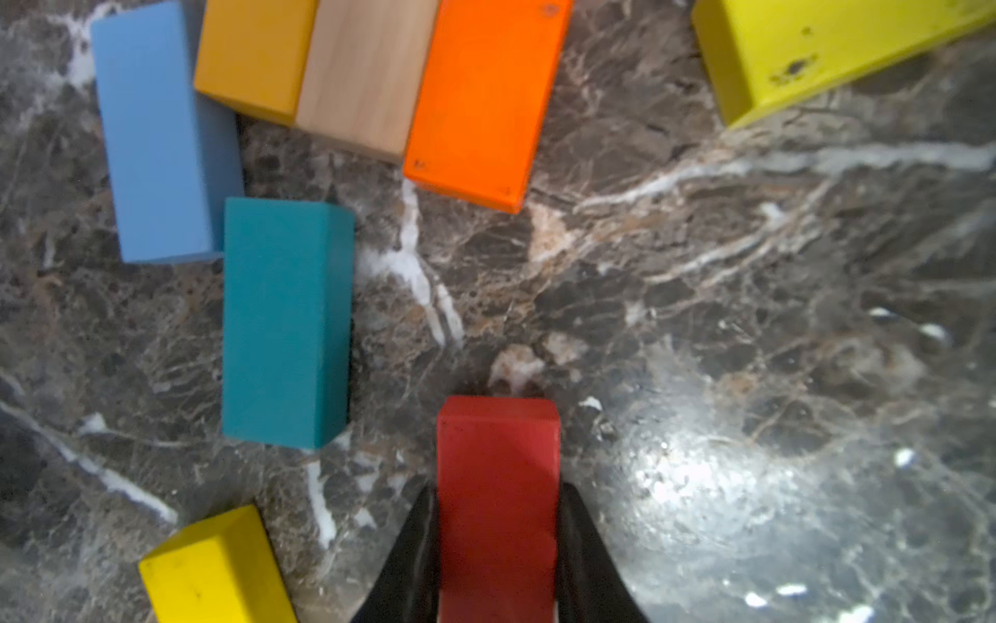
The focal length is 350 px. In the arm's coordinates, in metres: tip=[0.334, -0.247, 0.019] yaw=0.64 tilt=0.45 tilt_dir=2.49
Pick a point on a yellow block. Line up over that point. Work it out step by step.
Yellow block: at (209, 574)
Where the gripper would land: (489, 499)
Offset right in the picture ≈ -0.078 m
Offset up in the picture ≈ -0.021 m
Picture right, in the arm's axes = (cos(yaw), sin(yaw)) = (cos(0.64), sin(0.64)) = (0.802, 0.597)
Picture up, in the arm's axes = (-sin(yaw), cos(yaw)) = (-0.597, 0.802)
Move = offset right × picture right + offset up × picture up = -0.078 × (0.802, 0.597) + (-0.021) × (-0.597, 0.802) = (-0.050, -0.063) m
New position = tip + move = (0.334, -0.247) + (-0.050, -0.063) = (0.284, -0.310) m
Distance to move = √((-0.050)² + (-0.063)²) = 0.080 m
Lined up to begin with (within 0.02 m)? 0.080 ≥ 0.02, so no
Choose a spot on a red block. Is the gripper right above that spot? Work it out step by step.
Red block: at (496, 435)
Where the gripper would land: (489, 499)
Offset right in the picture ≈ 0.003 m
Offset up in the picture ≈ 0.022 m
Picture right, in the arm's axes = (cos(yaw), sin(yaw)) = (cos(0.64), sin(0.64)) = (0.802, 0.597)
Picture up, in the arm's axes = (-sin(yaw), cos(yaw)) = (-0.597, 0.802)
Move = offset right × picture right + offset up × picture up = 0.003 × (0.802, 0.597) + 0.022 × (-0.597, 0.802) = (-0.011, 0.019) m
New position = tip + move = (0.334, -0.247) + (-0.011, 0.019) = (0.323, -0.228) m
Distance to move = √((-0.011)² + 0.019²) = 0.022 m
Lined up (within 0.02 m)? 0.022 ≥ 0.02, so no
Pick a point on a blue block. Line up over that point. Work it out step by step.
Blue block: at (171, 135)
Where the gripper would land: (489, 499)
Offset right in the picture ≈ -0.083 m
Offset up in the picture ≈ 0.092 m
Picture right, in the arm's axes = (cos(yaw), sin(yaw)) = (cos(0.64), sin(0.64)) = (0.802, 0.597)
Picture up, in the arm's axes = (-sin(yaw), cos(yaw)) = (-0.597, 0.802)
Move = offset right × picture right + offset up × picture up = -0.083 × (0.802, 0.597) + 0.092 × (-0.597, 0.802) = (-0.121, 0.024) m
New position = tip + move = (0.334, -0.247) + (-0.121, 0.024) = (0.213, -0.223) m
Distance to move = √((-0.121)² + 0.024²) = 0.123 m
Lined up to begin with (within 0.02 m)? 0.123 ≥ 0.02, so no
